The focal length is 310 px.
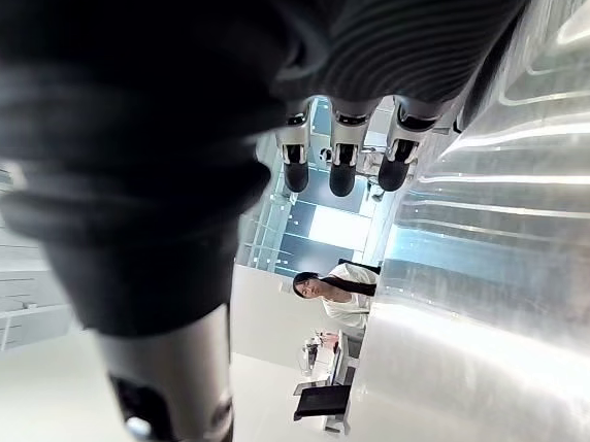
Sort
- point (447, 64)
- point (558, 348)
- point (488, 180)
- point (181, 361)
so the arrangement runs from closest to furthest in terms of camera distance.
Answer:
point (181, 361)
point (447, 64)
point (558, 348)
point (488, 180)

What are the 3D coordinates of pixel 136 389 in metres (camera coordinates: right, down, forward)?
(-0.033, 0.035, 0.063)

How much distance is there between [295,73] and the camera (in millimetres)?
64

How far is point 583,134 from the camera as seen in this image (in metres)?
0.160

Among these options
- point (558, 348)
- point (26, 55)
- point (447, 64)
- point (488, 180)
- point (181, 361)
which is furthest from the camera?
point (488, 180)

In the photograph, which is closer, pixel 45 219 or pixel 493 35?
pixel 45 219

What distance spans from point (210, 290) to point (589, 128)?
197 millimetres

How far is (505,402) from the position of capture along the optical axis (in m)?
0.163

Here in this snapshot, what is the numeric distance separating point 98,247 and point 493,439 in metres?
0.215

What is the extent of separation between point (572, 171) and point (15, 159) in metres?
0.215

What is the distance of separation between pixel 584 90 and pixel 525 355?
0.474 ft

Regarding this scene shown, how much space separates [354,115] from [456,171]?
10.21 inches

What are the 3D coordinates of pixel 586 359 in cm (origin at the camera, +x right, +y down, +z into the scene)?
(11.9, 5.6, 12.2)

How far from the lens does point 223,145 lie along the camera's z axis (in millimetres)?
52

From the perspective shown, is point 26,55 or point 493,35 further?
point 493,35

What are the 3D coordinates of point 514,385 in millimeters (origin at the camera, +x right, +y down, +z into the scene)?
(117, 88, 161)

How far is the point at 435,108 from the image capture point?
11.4 centimetres

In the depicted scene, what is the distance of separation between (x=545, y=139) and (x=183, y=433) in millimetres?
237

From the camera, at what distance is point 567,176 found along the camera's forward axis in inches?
6.42

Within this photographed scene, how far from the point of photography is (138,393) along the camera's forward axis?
63mm

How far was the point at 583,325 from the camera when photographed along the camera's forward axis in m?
0.128

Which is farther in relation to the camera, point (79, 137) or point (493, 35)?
point (493, 35)

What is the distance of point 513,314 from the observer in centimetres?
17.8
